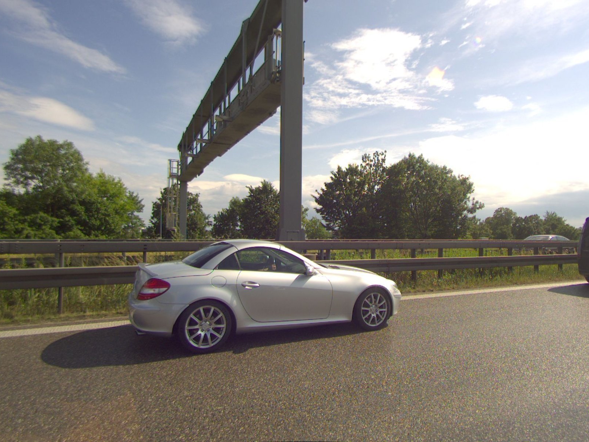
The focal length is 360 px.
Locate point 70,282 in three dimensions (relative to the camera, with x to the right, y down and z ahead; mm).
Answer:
(-3688, 972, 6081)

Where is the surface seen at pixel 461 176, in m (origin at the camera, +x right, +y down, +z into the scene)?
(20.37, -5.25, 43.61)

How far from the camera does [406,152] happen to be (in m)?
40.4

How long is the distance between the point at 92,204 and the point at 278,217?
88.5ft

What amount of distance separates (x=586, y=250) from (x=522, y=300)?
155 inches

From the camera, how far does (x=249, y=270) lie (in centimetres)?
453

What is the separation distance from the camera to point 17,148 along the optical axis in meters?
28.5

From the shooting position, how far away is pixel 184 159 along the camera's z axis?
75.9 ft

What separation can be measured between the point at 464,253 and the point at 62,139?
31.0m

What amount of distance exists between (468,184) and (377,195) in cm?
1310

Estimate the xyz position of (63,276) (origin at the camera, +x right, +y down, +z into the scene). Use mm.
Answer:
(-3816, 875, 6115)

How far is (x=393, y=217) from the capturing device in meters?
38.9

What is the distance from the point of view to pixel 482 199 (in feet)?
141

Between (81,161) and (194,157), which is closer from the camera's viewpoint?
(194,157)

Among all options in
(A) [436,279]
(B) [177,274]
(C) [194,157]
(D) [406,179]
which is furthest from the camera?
(D) [406,179]

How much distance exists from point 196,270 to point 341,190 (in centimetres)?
3608

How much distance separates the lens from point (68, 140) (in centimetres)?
2967

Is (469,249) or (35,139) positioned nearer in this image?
(469,249)

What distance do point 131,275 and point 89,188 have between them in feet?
108

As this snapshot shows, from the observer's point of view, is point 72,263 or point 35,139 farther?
point 35,139

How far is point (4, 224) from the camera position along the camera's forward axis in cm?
2581

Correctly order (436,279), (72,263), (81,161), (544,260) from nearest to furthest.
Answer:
1. (72,263)
2. (436,279)
3. (544,260)
4. (81,161)

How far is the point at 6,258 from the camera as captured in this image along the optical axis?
24.1 ft
